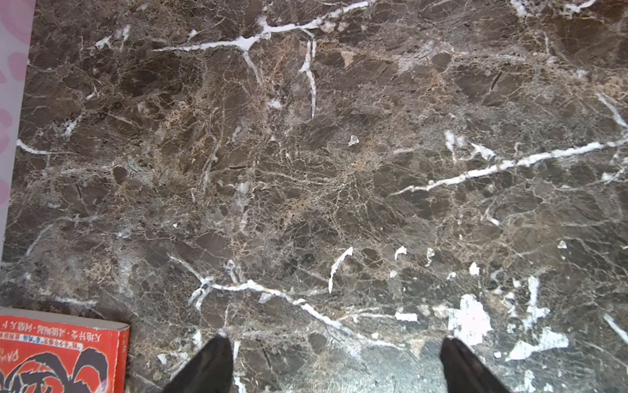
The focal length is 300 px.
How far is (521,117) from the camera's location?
0.239 metres

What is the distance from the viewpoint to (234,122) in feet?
0.959

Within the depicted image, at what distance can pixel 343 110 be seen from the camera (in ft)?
0.888

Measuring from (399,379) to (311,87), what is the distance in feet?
0.828

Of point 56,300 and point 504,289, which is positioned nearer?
point 504,289

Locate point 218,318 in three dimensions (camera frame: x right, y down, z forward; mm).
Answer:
(-87, 105, 285)

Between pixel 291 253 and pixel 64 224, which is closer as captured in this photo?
pixel 291 253

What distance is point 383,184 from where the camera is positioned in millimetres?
260

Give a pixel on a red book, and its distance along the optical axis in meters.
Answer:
(43, 380), 0.298 meters

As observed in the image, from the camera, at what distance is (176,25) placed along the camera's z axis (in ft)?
1.022

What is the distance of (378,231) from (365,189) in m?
0.037

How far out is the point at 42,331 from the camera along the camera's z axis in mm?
302

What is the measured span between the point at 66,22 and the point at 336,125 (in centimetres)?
32.2

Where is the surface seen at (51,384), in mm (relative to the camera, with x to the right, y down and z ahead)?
(-240, 161, 296)

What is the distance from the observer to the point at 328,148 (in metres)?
0.272

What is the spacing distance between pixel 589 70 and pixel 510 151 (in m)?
0.090

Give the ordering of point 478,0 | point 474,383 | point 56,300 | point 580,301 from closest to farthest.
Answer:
point 474,383 < point 580,301 < point 478,0 < point 56,300

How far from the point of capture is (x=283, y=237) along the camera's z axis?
276mm
